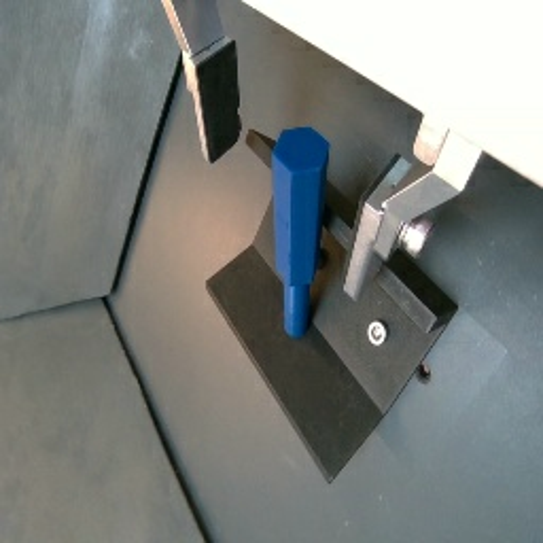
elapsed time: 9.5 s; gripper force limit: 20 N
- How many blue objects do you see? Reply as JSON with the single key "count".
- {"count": 1}
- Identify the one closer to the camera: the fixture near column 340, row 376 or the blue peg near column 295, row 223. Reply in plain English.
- Of the fixture near column 340, row 376 and the blue peg near column 295, row 223, the shallower in depth is the blue peg.
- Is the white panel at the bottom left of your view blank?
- The white panel is at the top right of my view, not the bottom left, and it looks blank.
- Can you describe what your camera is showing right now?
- A blue peg with a hexagonal upper part and a thinner lower end is at a black angled fixture on a grey surface, with two metal gripper fingers on either side of it.
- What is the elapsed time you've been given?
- The elapsed time is 9.5 s.
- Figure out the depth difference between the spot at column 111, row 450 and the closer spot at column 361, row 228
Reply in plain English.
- The additional distance from the camera to the spot at column 111, row 450, beyond the spot at column 361, row 228, is 7.8in.
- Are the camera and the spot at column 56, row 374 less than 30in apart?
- yes
